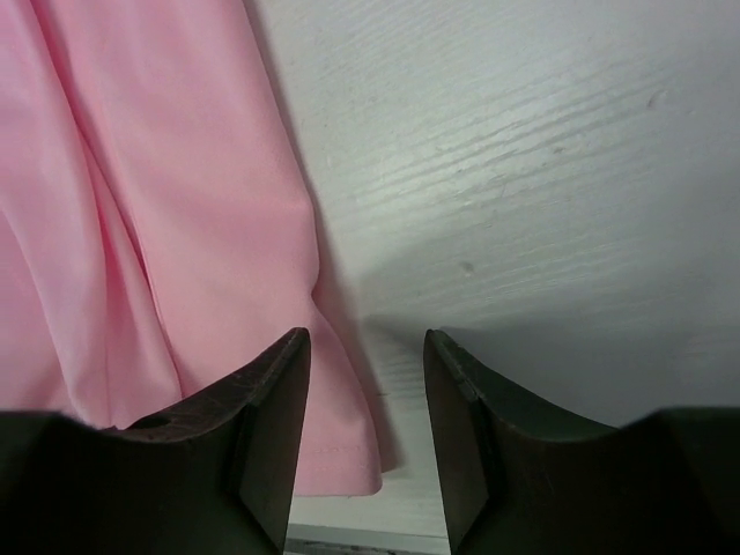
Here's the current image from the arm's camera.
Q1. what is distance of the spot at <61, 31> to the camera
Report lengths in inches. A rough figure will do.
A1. 8 in

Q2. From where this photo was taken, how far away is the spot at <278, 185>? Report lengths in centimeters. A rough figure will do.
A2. 16 cm

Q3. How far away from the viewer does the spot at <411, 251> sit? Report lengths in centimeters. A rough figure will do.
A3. 15 cm

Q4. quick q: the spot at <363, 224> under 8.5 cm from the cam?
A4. No

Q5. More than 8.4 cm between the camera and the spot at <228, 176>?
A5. Yes

